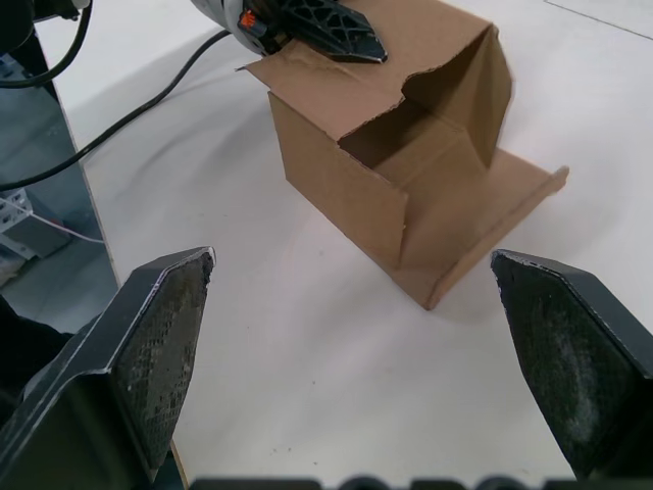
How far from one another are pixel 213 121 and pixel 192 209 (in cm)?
8.3

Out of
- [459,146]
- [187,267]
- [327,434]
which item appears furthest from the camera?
[459,146]

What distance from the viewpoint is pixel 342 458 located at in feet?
0.56

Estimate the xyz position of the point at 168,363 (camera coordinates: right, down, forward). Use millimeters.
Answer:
(-29, 22, 74)

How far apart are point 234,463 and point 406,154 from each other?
193mm

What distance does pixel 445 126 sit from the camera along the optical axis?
25.5 cm

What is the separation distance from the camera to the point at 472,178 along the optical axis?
9.03 inches

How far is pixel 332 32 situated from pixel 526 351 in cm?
18.0

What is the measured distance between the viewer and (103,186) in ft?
1.00

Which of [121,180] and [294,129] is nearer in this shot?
[294,129]

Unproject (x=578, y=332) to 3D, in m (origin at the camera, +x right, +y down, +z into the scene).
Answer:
(0.044, 0.015, 0.069)

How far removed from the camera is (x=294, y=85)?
0.658 ft

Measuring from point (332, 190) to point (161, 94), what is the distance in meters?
0.21

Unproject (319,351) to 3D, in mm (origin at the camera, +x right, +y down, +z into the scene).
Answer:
(-3, 54, 200)

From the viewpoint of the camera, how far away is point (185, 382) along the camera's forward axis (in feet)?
0.28

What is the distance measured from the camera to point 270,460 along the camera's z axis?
0.584 feet

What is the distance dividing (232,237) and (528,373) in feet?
0.66

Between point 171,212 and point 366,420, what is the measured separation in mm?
188

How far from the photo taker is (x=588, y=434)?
0.219 ft

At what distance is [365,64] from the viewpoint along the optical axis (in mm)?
197

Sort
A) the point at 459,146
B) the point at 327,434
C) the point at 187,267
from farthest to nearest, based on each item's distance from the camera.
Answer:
the point at 459,146
the point at 327,434
the point at 187,267

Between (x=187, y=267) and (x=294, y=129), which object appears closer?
(x=187, y=267)

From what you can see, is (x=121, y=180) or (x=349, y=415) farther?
(x=121, y=180)
